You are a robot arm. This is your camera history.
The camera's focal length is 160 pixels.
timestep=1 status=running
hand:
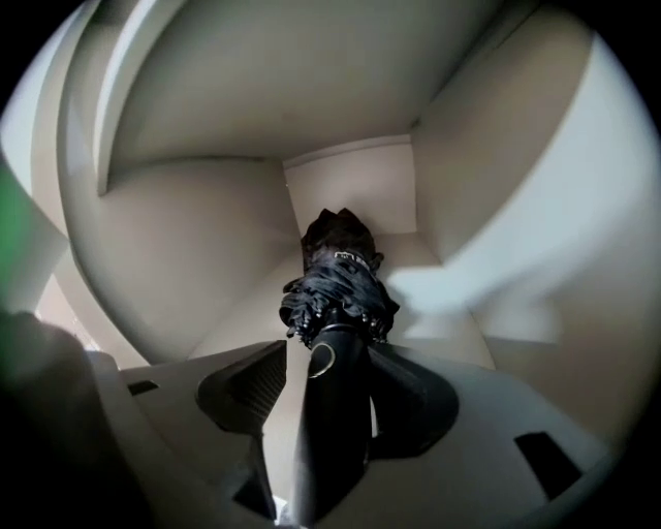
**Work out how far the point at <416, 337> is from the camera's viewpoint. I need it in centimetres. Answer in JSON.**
{"value_cm": 13.1}

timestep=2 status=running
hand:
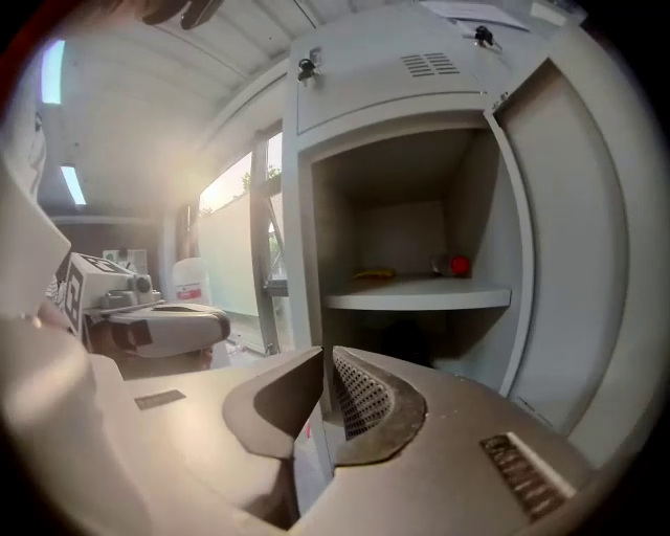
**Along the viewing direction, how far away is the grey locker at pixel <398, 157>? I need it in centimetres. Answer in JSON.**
{"value_cm": 22.5}

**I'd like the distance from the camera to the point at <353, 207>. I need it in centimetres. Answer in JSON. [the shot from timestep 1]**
{"value_cm": 35.4}

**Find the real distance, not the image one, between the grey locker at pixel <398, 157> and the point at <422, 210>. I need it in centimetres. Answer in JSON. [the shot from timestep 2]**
{"value_cm": 31.7}

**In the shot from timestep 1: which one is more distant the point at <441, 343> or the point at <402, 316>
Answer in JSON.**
{"value": "point at <402, 316>"}

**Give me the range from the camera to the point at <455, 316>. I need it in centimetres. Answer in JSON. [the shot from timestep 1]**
{"value_cm": 13.5}

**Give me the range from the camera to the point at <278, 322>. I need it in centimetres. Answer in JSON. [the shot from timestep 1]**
{"value_cm": 18.5}

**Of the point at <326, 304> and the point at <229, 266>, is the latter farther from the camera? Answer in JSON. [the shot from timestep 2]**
{"value": true}

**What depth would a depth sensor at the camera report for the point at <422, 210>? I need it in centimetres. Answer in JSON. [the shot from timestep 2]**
{"value_cm": 47.8}

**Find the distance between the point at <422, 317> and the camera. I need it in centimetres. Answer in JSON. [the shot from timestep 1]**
{"value_cm": 14.9}

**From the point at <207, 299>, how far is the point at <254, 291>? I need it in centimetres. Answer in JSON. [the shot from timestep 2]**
{"value_cm": 43.5}

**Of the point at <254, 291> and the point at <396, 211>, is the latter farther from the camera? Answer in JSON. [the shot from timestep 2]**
{"value": false}

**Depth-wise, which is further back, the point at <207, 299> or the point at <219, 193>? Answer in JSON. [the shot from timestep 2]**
{"value": "point at <219, 193>"}

